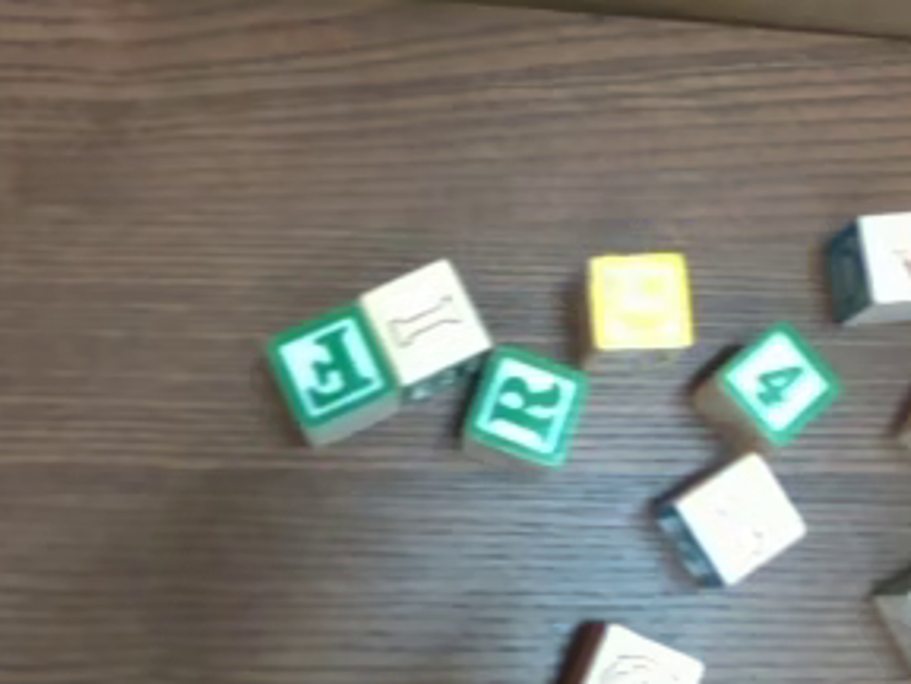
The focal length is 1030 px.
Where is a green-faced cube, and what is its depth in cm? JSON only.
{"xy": [529, 400], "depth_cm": 30.2}
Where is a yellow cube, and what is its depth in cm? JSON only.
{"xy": [640, 296], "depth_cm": 31.1}
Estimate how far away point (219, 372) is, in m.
0.321
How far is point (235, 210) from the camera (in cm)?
33.1
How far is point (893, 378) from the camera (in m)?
0.352
